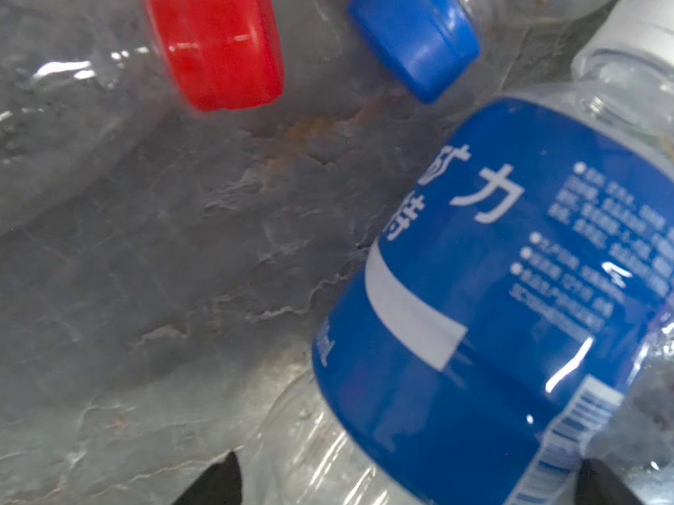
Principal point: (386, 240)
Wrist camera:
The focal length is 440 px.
<question>Give the 3D coordinates of the blue-labelled bottle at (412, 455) relative to the camera origin, in centimeters, with the axis convention x right, y down, z forward.</question>
<answer>0.3, 3.5, 7.7</answer>
